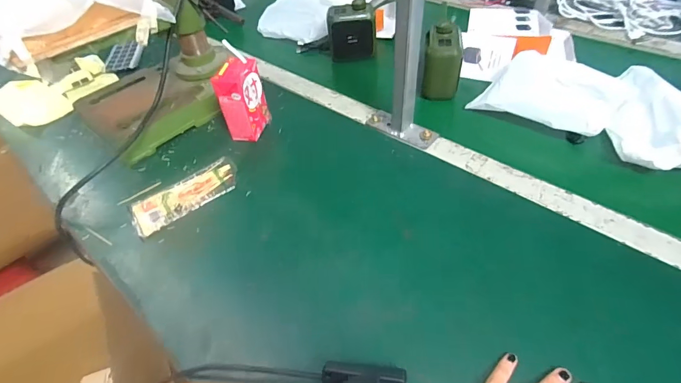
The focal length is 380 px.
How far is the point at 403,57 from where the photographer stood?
0.472 meters

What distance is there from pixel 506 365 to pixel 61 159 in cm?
68.1

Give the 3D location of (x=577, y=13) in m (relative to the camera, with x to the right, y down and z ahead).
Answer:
(0.465, -0.350, 0.740)

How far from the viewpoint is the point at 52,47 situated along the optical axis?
454 millimetres

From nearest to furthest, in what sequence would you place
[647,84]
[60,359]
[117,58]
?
[647,84] < [117,58] < [60,359]

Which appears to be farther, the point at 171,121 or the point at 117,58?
the point at 117,58

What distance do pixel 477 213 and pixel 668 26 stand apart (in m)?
0.565

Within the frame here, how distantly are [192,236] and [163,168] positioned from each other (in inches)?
6.03

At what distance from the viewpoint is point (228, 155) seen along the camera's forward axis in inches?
22.19

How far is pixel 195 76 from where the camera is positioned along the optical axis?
63.6cm

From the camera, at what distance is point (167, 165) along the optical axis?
56.8 cm

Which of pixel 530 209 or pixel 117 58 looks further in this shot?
pixel 117 58

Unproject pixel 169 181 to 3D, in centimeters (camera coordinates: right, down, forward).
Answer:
(-24.7, -1.5, 54.6)

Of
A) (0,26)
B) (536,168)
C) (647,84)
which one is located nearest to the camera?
(0,26)

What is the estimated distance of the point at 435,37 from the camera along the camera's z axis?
0.583 metres

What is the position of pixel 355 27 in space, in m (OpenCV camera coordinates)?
(0.028, -0.300, 0.691)

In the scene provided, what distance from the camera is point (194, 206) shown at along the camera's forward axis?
0.495m

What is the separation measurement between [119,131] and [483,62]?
0.596 meters

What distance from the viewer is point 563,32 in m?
0.714

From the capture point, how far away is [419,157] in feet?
1.728

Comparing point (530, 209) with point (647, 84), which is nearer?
point (530, 209)

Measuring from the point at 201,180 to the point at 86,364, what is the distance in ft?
4.154

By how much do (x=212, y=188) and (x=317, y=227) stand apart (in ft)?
0.514
